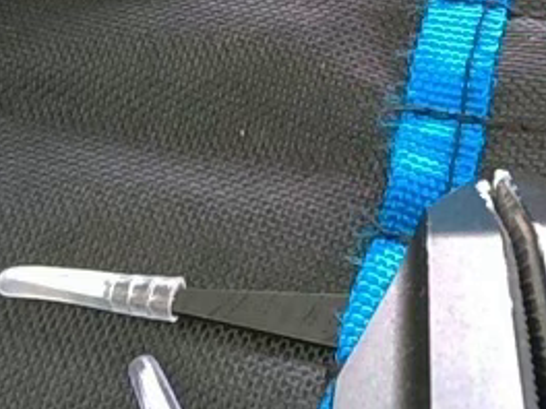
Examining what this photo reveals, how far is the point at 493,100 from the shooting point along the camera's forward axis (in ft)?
0.350

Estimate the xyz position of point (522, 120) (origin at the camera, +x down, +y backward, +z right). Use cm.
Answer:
(-1.1, -10.5, 3.3)

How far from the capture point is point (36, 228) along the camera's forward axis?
113mm

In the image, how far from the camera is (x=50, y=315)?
0.348ft

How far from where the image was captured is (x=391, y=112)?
4.32 inches

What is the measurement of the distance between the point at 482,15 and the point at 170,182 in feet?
0.163

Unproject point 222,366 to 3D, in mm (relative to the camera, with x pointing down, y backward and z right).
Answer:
(19, -98, -6)

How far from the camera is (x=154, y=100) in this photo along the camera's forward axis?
0.119 meters

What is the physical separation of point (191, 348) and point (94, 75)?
4.5cm

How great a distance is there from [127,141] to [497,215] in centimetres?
5.6

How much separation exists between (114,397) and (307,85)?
4.7 centimetres

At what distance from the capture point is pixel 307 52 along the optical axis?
117 mm

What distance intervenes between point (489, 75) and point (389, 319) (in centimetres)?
4.9

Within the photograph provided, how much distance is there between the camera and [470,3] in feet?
0.376

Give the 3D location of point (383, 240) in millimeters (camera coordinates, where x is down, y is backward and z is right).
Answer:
(5, -102, 14)

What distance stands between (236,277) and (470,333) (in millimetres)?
43

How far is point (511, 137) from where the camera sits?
0.105m

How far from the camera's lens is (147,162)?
0.376 feet
